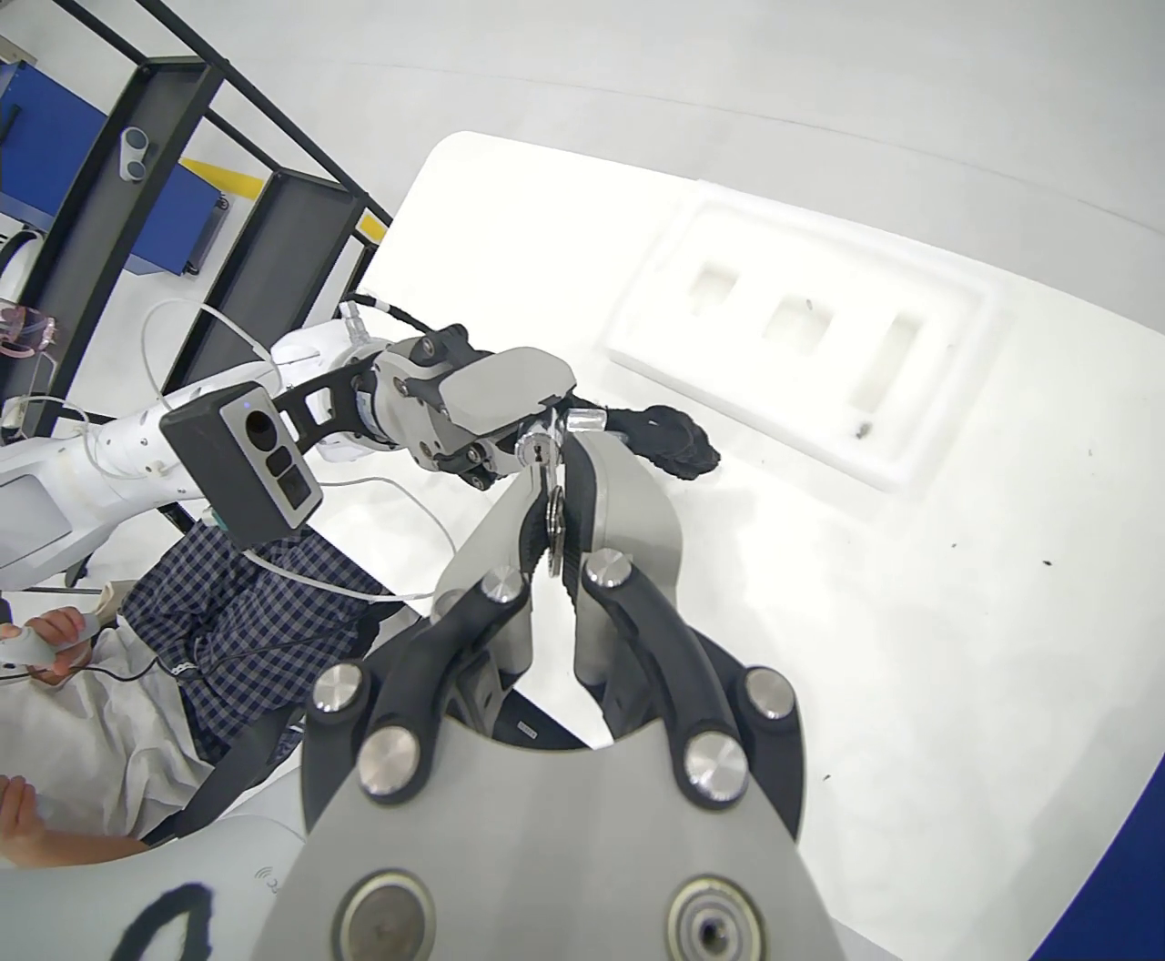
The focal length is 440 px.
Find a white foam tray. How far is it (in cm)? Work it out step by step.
Position in the image: (656, 300)
Opposite edges: (756, 429), (853, 224)
Apparent span = sqrt((853 - 756)^2 + (429 - 224)^2) = 227 px
True span ≈ 22.1 cm
Depth = focal length * true span / apparent span = 440 * 22.1 / 227 = 42.8 cm
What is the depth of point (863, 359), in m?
0.387
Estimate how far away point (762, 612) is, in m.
0.409
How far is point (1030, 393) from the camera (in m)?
0.361
